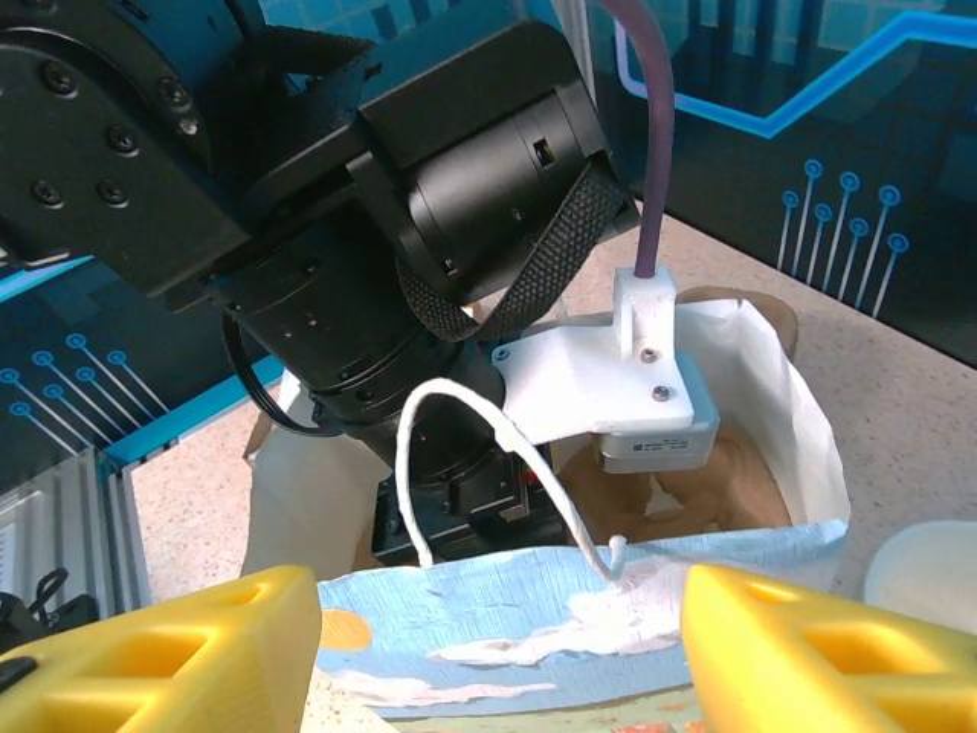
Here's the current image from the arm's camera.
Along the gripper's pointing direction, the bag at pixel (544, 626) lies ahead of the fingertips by 84 millimeters.
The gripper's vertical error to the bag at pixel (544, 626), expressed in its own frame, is 104 millimeters down.
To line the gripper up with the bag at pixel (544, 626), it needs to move 17 millimeters to the right.
